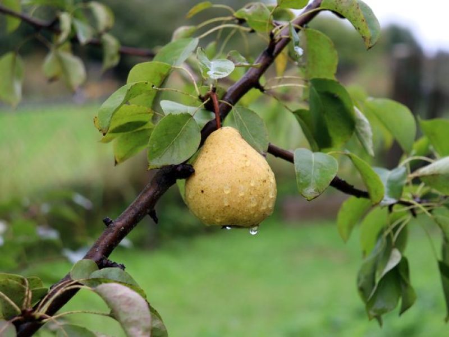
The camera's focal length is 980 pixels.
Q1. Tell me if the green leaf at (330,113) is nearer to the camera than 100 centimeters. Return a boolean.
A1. true

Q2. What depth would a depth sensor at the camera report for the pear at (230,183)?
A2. 69.7 centimeters

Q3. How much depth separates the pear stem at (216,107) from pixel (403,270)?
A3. 16.2 centimeters

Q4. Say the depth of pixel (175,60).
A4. 79.8 centimeters

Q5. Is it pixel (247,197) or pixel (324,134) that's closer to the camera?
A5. pixel (247,197)

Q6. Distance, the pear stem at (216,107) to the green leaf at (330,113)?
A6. 16.9 centimeters

